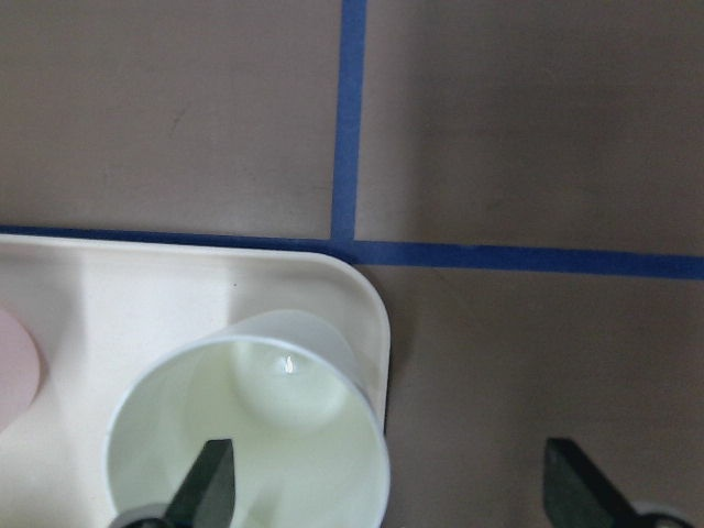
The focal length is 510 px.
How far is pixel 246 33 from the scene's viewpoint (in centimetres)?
19.8

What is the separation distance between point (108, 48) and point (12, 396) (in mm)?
140

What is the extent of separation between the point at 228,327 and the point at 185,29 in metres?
0.118

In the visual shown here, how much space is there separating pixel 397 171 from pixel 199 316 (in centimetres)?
10.1

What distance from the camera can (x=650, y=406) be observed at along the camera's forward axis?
21.6cm

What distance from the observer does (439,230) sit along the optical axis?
0.207 meters

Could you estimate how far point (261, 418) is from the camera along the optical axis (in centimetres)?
21.5

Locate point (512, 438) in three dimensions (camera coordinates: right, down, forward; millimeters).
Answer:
(67, 75, 219)

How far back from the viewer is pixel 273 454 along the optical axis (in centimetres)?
20.5

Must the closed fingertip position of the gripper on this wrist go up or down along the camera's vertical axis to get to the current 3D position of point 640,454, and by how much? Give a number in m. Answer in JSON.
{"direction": "down", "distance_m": 0.024}

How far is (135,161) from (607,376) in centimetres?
21.4

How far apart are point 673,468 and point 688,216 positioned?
109 millimetres

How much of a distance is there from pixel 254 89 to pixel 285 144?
0.080 ft

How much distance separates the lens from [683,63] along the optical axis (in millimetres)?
199

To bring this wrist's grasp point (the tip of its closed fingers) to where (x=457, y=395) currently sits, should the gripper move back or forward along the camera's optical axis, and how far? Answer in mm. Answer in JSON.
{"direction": "forward", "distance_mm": 56}

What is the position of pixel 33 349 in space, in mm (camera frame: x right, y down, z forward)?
(-134, 36, 210)

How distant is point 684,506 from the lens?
0.222 metres

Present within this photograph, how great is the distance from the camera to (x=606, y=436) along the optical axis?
0.716 feet

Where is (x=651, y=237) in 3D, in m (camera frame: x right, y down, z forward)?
(0.121, -0.011, 0.207)

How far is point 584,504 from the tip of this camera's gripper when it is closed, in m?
0.058

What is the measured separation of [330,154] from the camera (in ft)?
0.668

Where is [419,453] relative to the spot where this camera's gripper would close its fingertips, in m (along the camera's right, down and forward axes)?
(0.015, 0.024, 0.059)
